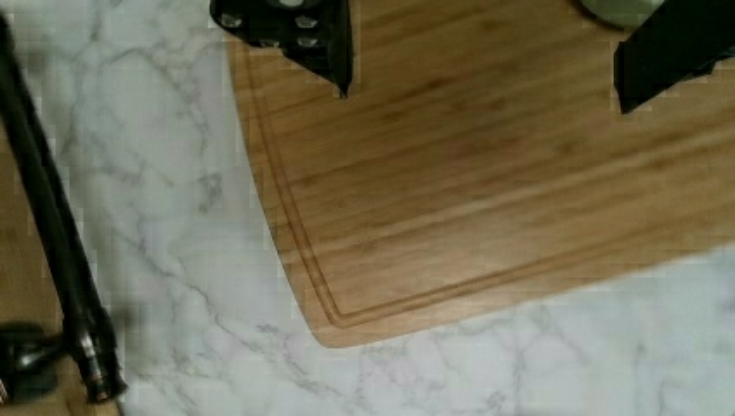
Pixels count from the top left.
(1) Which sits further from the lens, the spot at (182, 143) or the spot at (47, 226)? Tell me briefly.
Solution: The spot at (182, 143).
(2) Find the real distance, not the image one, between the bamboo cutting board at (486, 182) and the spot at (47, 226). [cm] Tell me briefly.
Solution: I get 29.3 cm.
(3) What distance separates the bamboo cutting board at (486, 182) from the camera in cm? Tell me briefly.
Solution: It's roughly 39.3 cm from the lens.
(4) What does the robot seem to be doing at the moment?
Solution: Hovering its gripper over a work surface
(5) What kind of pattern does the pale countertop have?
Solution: Grey marble-like veins
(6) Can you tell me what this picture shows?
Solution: A wooden cutting board with a groove near its edge lies on a white marble-patterned surface, with black gripper fingers at the top, part of a pale round object at the top edge, and a black rod-like fixture on the left.
